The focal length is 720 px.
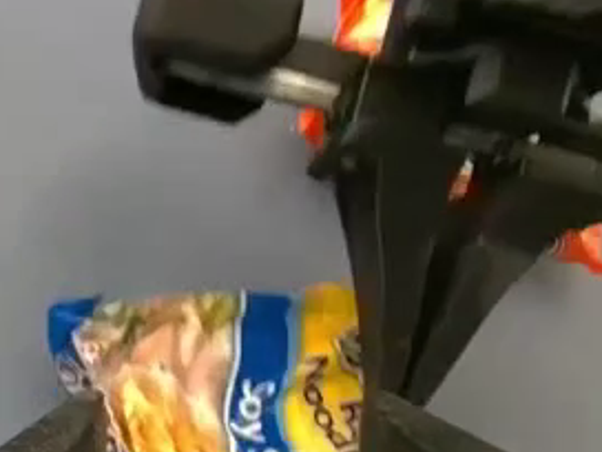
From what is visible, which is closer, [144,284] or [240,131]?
[144,284]

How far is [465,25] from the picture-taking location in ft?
0.574

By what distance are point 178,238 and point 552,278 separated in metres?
0.166

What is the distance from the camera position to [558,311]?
0.312 m

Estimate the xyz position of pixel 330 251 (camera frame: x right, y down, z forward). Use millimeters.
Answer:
(10, 10, 278)

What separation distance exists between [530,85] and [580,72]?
1.5cm

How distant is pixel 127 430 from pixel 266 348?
44mm

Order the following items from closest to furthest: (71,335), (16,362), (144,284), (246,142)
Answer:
(71,335)
(16,362)
(144,284)
(246,142)

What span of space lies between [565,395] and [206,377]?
163 millimetres

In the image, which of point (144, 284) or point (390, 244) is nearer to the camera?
point (390, 244)

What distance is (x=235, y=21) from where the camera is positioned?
171 mm

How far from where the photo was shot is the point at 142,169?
0.263 meters

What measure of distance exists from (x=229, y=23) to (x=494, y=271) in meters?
0.089

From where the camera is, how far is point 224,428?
0.170m

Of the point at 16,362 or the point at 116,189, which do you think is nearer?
the point at 16,362

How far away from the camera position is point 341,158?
191 mm

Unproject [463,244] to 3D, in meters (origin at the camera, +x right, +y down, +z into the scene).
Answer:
(0.039, 0.005, 0.190)

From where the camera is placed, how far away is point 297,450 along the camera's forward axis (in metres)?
0.173

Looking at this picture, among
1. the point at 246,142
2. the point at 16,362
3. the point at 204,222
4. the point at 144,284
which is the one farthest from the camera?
the point at 246,142

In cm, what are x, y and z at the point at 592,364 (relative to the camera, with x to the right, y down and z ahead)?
(11.2, 5.5, 30.1)

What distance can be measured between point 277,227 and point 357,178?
0.282 ft

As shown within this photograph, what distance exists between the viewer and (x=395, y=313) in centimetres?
18.6

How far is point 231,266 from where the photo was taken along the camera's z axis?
252 mm
